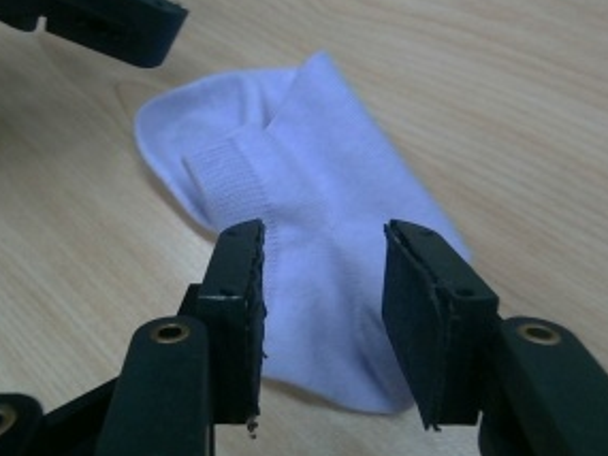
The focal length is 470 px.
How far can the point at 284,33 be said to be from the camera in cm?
20.8

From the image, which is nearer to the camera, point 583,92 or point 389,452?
point 389,452

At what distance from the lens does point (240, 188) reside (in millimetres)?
141

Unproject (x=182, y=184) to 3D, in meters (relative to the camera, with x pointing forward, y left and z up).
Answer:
(0.156, 0.041, 0.015)

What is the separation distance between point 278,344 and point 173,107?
0.097m

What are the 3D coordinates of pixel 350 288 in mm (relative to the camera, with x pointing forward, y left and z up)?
(137, -14, -18)

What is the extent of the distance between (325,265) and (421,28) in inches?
4.99

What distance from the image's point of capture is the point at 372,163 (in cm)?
15.1

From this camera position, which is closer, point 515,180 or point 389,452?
point 389,452

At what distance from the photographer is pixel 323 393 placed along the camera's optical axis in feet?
0.413

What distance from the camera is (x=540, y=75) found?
190 millimetres

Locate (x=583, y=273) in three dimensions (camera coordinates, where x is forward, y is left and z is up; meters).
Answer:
(0.145, -0.086, -0.014)

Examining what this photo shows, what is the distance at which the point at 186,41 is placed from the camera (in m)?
0.207

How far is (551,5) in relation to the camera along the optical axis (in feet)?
0.698

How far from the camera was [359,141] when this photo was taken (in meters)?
0.153

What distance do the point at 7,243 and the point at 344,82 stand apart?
0.130 m

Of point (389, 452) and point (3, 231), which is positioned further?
point (3, 231)

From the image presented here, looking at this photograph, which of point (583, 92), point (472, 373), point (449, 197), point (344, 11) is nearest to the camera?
point (472, 373)

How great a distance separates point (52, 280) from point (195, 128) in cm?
7.2

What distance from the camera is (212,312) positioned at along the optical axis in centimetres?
6.9

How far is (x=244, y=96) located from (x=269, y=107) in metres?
0.012

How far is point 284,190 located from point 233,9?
0.397 ft

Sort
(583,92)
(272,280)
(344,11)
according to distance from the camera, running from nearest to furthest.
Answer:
(272,280) < (583,92) < (344,11)
